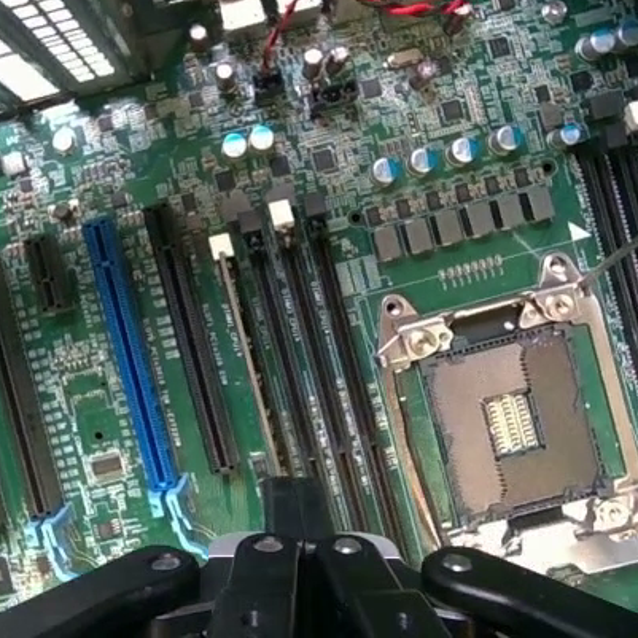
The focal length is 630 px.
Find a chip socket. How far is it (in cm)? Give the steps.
Pixel: (509, 414)
Edge pixels: (494, 342), (533, 510)
Size in the image = sqrt((533 - 494)^2 + (510 - 342)^2) = 172 px
Real size: about 5.7 cm
Depth = focal length * real size / size in the image = 630 * 5.7 / 172 = 20.9 cm
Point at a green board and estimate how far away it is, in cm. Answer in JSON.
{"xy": [148, 140], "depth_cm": 21.3}
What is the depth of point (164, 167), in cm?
21.2
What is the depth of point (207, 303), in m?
0.211
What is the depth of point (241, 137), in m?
0.203
